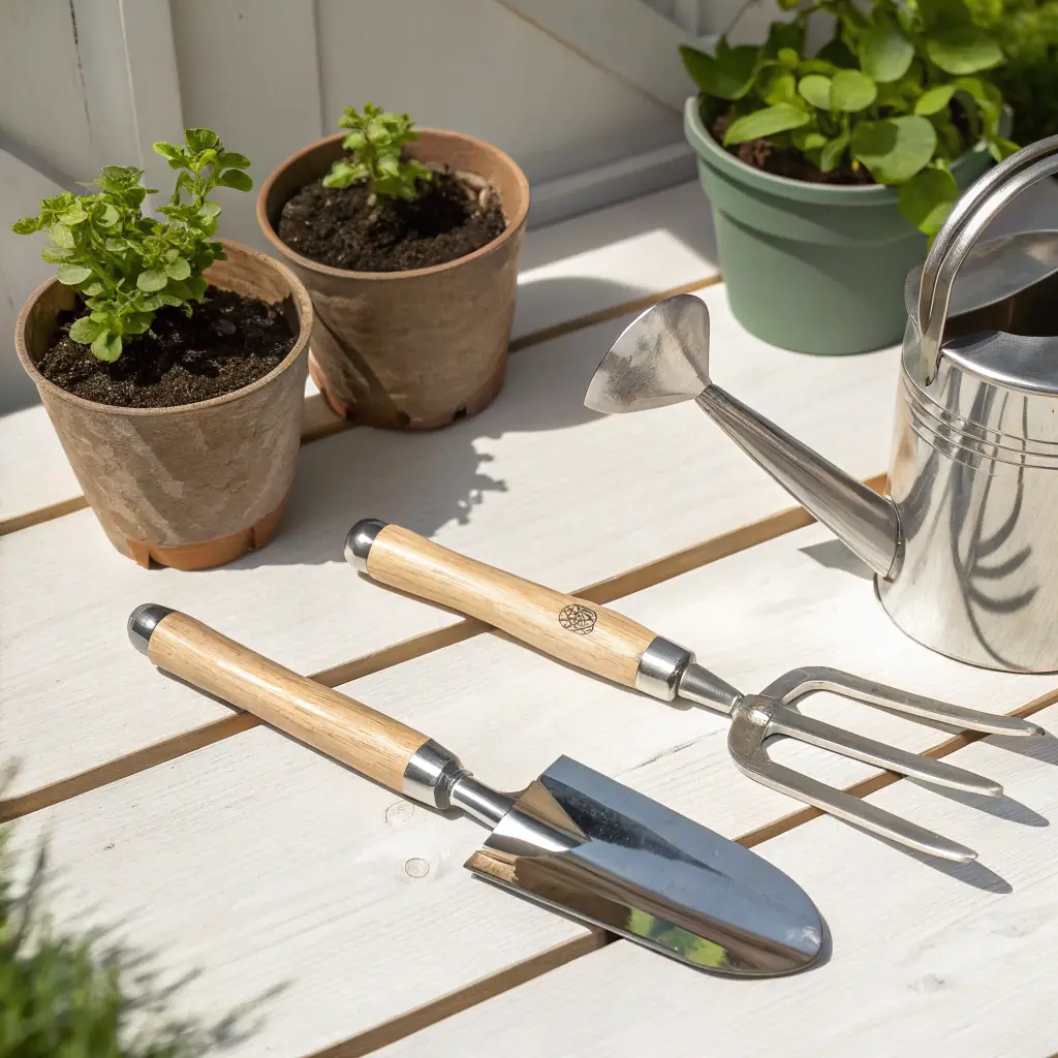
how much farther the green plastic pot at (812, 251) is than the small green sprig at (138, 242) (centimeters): 14.4
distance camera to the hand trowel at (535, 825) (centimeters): 86.5
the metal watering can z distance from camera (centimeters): 86.8
